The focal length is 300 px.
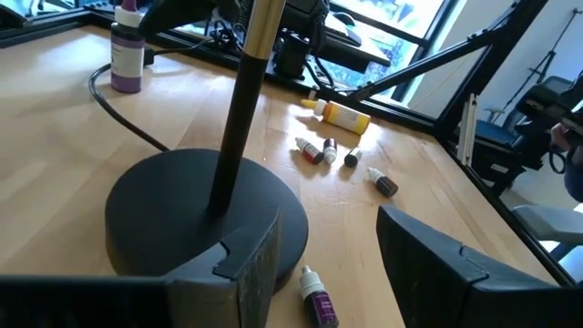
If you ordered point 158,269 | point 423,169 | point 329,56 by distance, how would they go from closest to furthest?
point 158,269 → point 423,169 → point 329,56

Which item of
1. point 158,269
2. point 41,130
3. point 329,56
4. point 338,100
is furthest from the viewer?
point 329,56

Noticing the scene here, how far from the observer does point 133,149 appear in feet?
0.954

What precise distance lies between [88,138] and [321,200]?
242 millimetres

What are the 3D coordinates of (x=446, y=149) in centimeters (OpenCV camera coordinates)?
(32.1, -3.7, 61.7)

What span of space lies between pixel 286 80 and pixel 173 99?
0.243 metres

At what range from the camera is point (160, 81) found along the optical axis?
433 mm

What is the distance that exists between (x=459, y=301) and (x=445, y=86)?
11.281 ft

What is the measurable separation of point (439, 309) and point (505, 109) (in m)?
3.748

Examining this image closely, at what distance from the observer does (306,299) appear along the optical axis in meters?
0.212

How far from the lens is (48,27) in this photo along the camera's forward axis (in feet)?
1.417

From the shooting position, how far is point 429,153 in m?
0.570

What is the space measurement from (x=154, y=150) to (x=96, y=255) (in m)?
0.131

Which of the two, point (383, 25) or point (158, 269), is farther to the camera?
point (383, 25)

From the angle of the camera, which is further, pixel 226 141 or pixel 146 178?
pixel 146 178

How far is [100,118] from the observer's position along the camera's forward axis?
31.4 centimetres

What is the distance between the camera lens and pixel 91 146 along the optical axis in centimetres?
27.6

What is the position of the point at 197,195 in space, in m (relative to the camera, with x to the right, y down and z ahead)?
(-0.076, 0.022, 0.231)

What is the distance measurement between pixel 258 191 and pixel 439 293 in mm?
206

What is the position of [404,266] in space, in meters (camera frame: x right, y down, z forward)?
(0.031, 0.028, 0.082)

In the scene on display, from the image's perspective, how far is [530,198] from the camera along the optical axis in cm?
260.3

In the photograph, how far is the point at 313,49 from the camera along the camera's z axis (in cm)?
56.0

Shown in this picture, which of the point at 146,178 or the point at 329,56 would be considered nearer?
the point at 146,178
